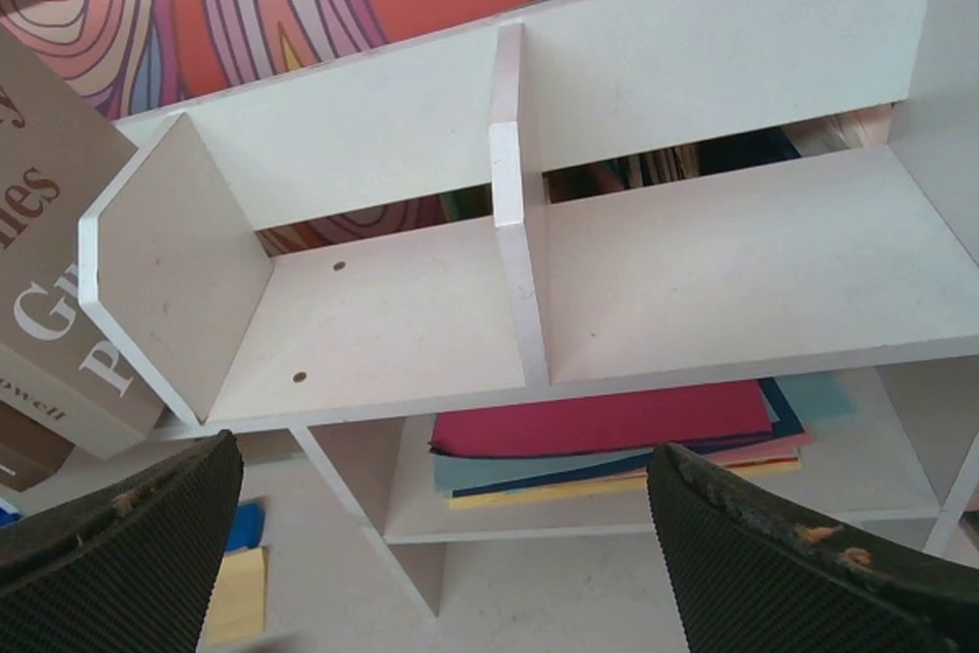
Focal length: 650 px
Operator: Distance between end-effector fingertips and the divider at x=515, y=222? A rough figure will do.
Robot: The straight-line distance between the gripper tips and the divider at x=515, y=222 is 11 centimeters.
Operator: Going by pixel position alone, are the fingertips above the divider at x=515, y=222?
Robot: No.
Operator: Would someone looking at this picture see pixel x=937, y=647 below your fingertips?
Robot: Yes.
